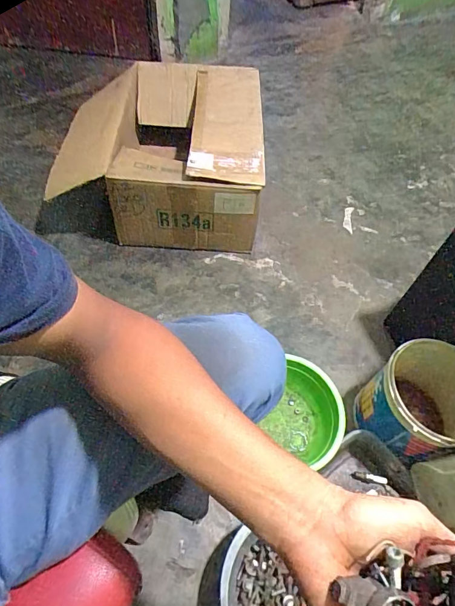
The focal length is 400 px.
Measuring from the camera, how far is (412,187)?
1.24 metres

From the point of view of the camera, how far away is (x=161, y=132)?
113.8cm

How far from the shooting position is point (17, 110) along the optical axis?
116.7 centimetres

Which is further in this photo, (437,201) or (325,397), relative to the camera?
(437,201)

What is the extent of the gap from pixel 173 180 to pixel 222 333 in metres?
0.53

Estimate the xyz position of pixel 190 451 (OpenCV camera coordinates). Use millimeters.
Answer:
(-29, 116, 315)

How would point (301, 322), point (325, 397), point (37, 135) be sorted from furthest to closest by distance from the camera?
point (37, 135)
point (301, 322)
point (325, 397)

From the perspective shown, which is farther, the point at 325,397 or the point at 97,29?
the point at 97,29

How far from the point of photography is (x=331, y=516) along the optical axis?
0.28 metres

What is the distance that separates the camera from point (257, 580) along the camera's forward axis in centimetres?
64.7

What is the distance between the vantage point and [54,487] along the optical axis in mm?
422

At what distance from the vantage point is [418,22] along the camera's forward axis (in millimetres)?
1809

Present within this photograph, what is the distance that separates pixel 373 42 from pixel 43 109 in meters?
1.39

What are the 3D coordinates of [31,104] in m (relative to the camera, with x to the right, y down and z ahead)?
(-0.579, -0.588, 1.192)

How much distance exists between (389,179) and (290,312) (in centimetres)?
61.6

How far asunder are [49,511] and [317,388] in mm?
523

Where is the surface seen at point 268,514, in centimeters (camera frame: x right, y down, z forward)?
(2.9, 15.0, 28.6)

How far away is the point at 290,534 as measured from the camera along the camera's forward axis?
0.28 metres

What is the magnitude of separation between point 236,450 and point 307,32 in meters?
1.86

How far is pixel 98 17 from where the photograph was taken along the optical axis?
1.19 metres

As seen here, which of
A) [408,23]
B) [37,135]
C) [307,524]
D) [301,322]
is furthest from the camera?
[408,23]
